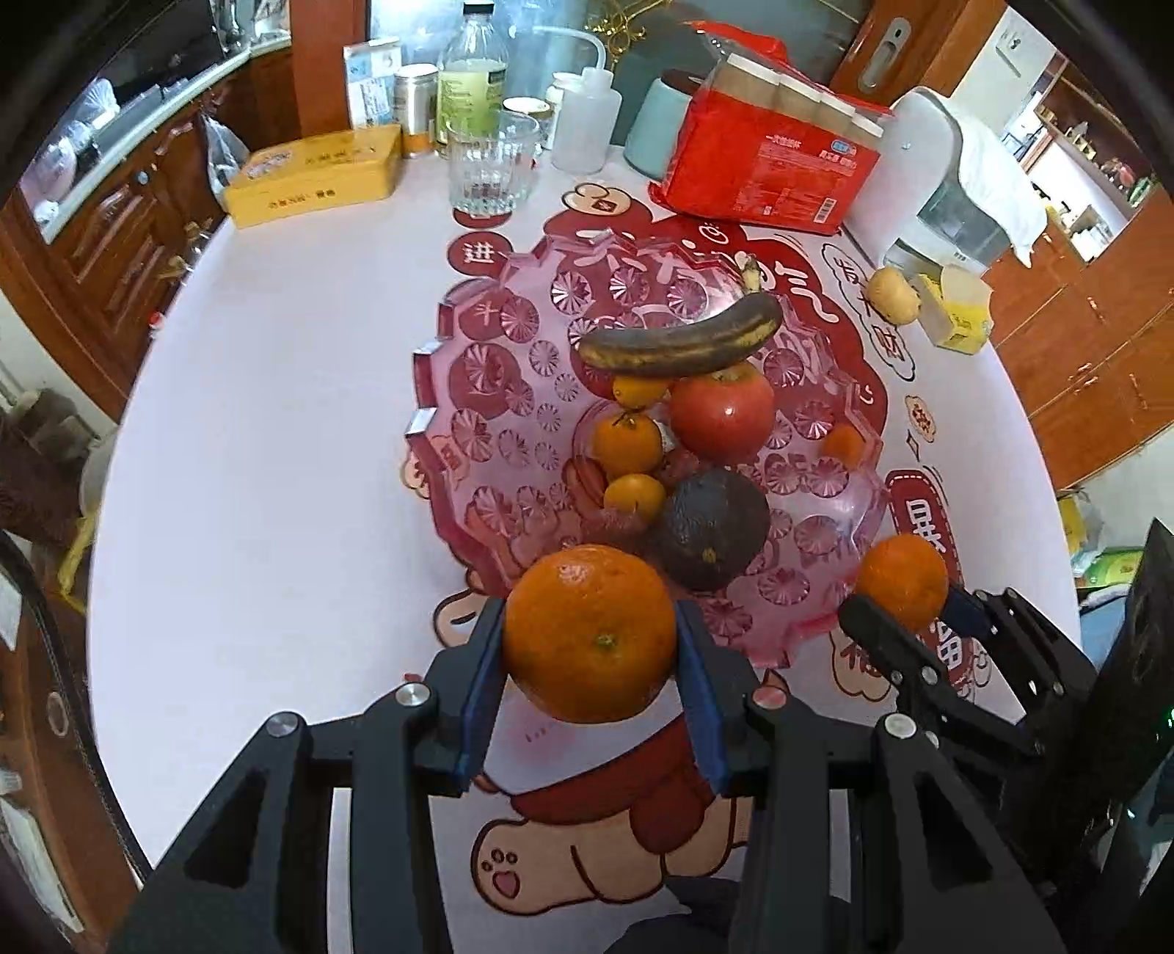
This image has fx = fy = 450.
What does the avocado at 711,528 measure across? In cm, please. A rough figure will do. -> 5 centimeters
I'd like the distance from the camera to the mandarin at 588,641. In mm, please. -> 95 millimeters
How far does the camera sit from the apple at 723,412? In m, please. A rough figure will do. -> 0.24 meters
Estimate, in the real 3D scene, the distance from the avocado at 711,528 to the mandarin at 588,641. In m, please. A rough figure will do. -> 0.12 meters
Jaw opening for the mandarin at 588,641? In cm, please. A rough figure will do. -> 4 centimeters
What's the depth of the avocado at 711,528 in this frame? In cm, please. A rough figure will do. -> 20 centimeters
